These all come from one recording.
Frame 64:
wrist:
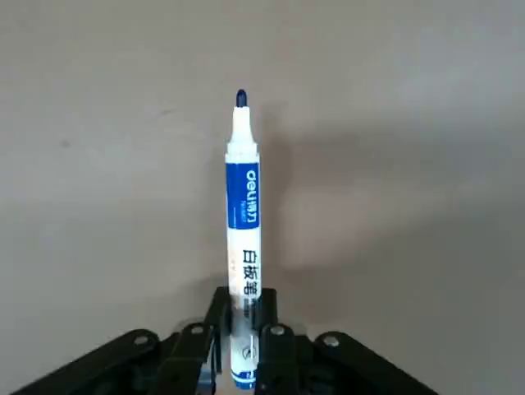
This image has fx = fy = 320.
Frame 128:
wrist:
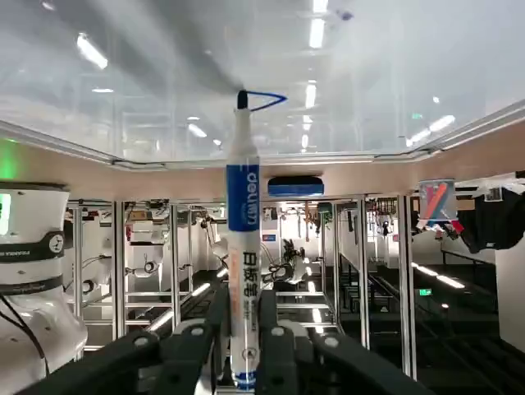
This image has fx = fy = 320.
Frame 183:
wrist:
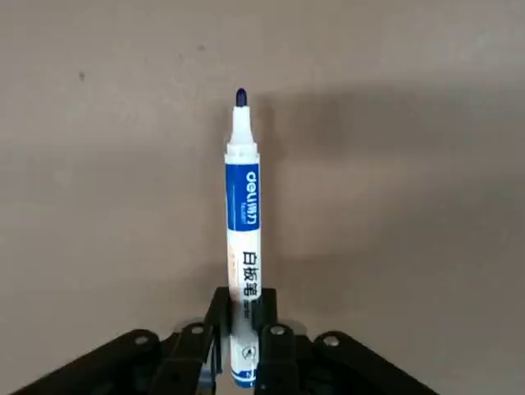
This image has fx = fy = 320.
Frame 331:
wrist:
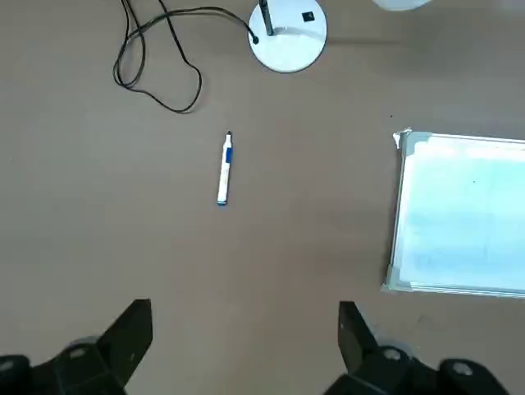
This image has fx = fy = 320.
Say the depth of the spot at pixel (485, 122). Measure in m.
0.576m
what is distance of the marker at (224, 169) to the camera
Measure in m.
0.587m
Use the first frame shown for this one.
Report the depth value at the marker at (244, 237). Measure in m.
0.130m
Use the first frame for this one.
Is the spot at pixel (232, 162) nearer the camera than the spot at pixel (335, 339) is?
no
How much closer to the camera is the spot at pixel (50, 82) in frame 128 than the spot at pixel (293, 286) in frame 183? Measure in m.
0.045m
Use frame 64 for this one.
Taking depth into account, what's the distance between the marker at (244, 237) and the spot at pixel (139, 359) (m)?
0.056m
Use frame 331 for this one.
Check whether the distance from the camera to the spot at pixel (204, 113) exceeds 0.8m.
no
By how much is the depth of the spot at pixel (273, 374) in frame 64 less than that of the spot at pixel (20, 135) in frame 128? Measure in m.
0.110m
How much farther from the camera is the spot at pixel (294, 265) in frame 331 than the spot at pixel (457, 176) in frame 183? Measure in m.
0.458m
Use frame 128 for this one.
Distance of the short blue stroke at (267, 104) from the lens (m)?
0.157m
